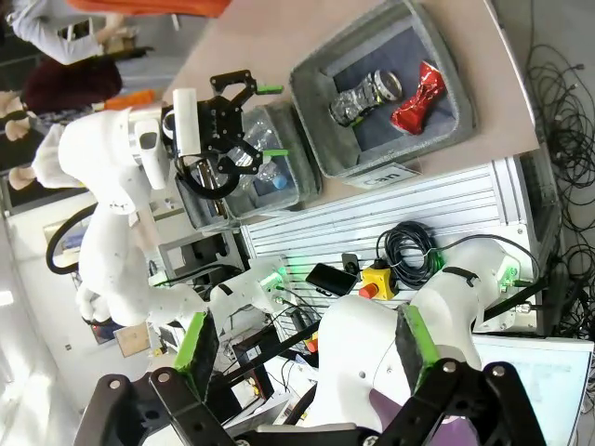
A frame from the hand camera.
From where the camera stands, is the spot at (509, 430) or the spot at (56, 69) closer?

spot at (509, 430)

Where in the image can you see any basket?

(320, 131)

